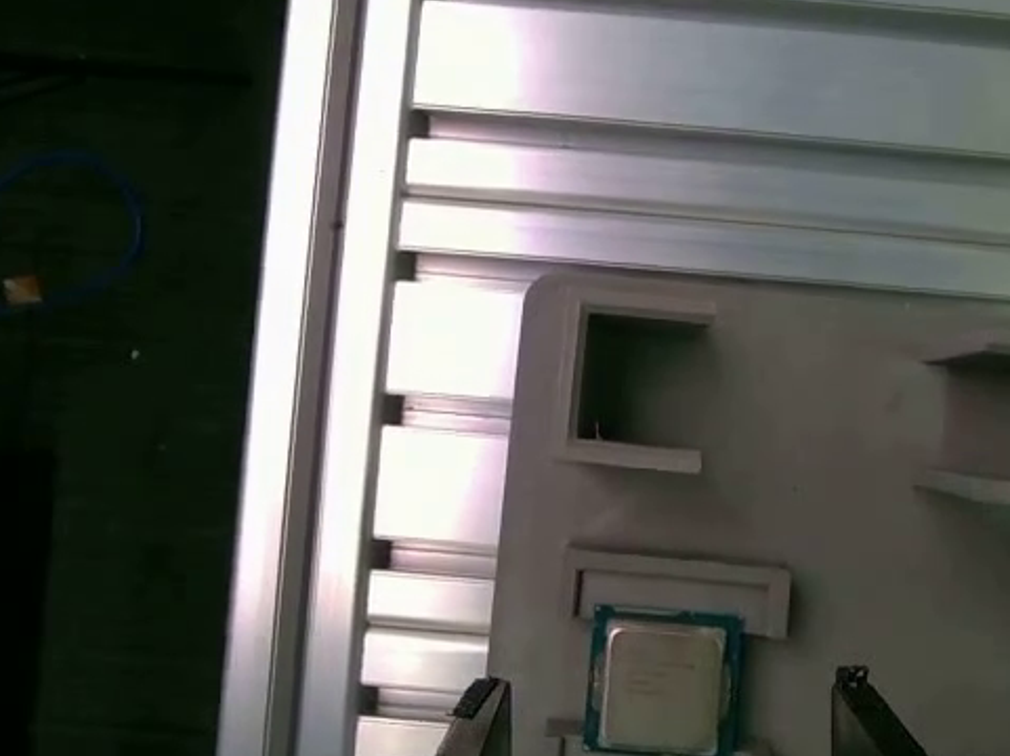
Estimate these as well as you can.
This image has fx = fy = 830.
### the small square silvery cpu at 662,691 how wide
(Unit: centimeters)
Maybe 3.7 cm.

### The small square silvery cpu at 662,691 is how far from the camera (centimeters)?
About 20.5 cm from the camera.

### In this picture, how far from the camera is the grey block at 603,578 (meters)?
Looks like 0.211 m.

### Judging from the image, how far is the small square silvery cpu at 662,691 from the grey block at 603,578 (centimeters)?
It comes to 3.1 cm.

